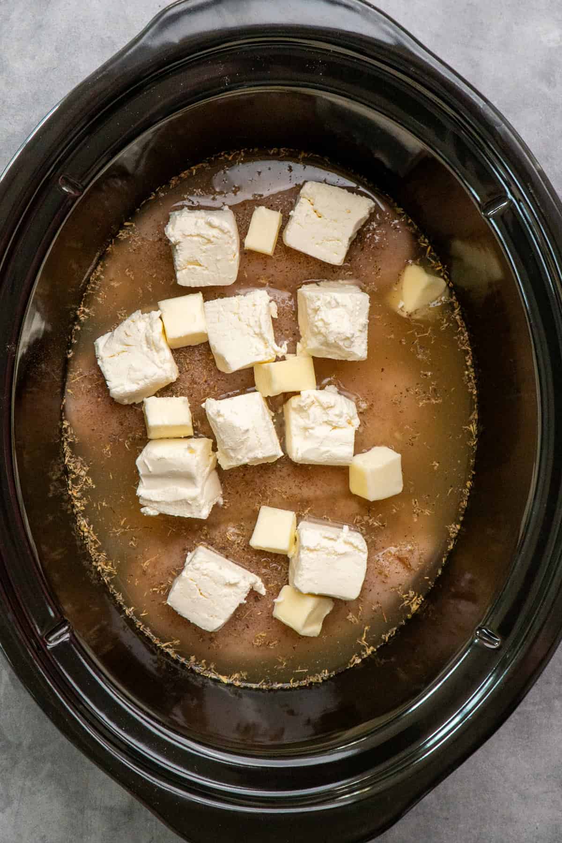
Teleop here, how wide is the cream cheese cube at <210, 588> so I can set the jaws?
0.037 m
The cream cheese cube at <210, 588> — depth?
0.360 m
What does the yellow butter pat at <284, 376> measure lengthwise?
0.027 m
